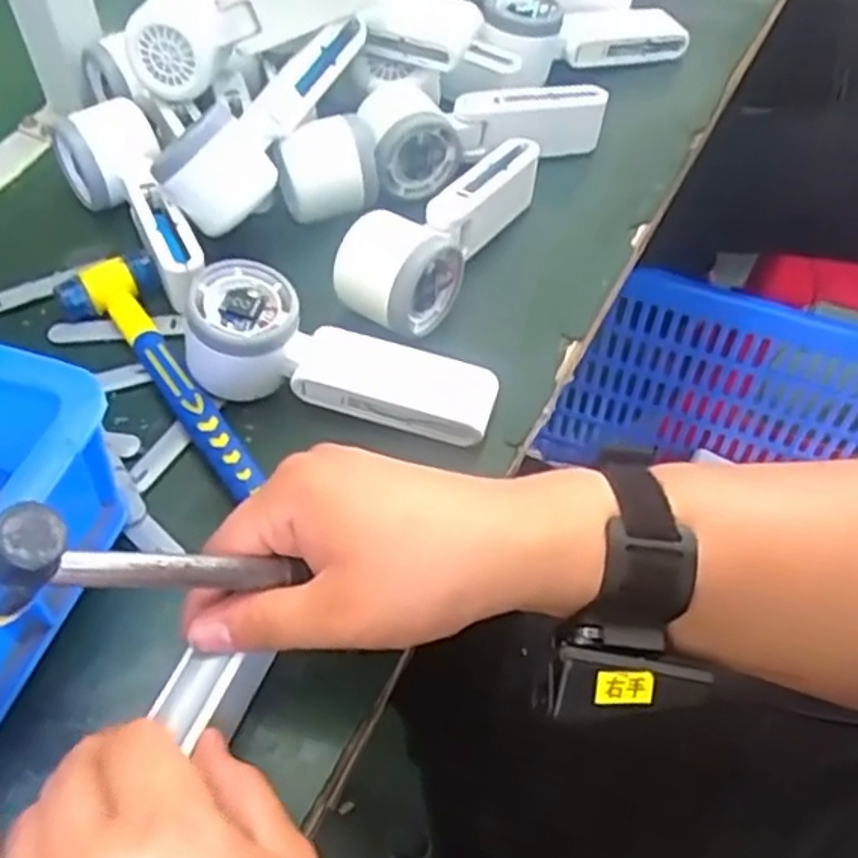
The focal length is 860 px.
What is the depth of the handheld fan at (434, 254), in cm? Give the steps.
Edge pixels: (522, 138), (381, 327)
Real size ≈ 14.2 cm
Size in the image = √((522 - 381)² + (327 - 138)²) = 236 px
Distance from the camera = focal length × real size / size in the image = 860 × 14.2 / 236 = 51.7 cm
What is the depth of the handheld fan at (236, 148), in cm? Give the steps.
Edge pixels: (172, 202), (365, 27)
Real size ≈ 15.4 cm
Size in the image = √((365 - 172)² + (202 - 27)²) = 261 px
Distance from the camera = focal length × real size / size in the image = 860 × 15.4 / 261 = 50.7 cm
